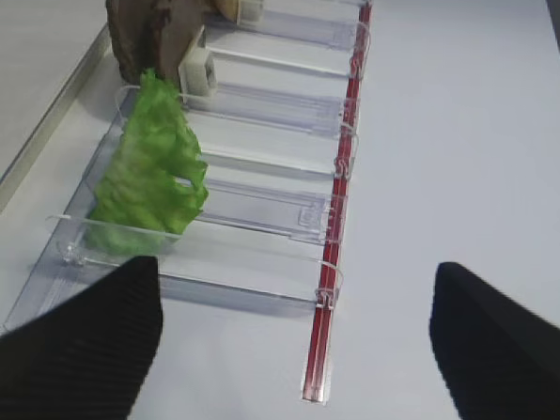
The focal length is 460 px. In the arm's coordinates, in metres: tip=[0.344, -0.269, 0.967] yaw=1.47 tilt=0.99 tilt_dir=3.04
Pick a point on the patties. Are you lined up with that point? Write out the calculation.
Patties: at (155, 28)
Spot straight below the gripper: (297, 405)
Gap right in the picture ≈ -0.099 m
Gap up in the picture ≈ 0.216 m
Picture right, in the arm's axes = (cos(yaw), sin(yaw)) = (cos(1.47), sin(1.47)) = (0.101, 0.995)
Picture up, in the arm's axes = (-sin(yaw), cos(yaw)) = (-0.995, 0.101)
Move = gap right * picture right + gap up * picture up = -0.099 * (0.101, 0.995) + 0.216 * (-0.995, 0.101) = (-0.225, -0.077) m
New position = tip + move = (0.344, -0.269) + (-0.225, -0.077) = (0.119, -0.346) m
Distance to move = sqrt((-0.225)^2 + (-0.077)^2) = 0.238 m
Lined up (within 0.02 m)? 0.238 >= 0.02, so no
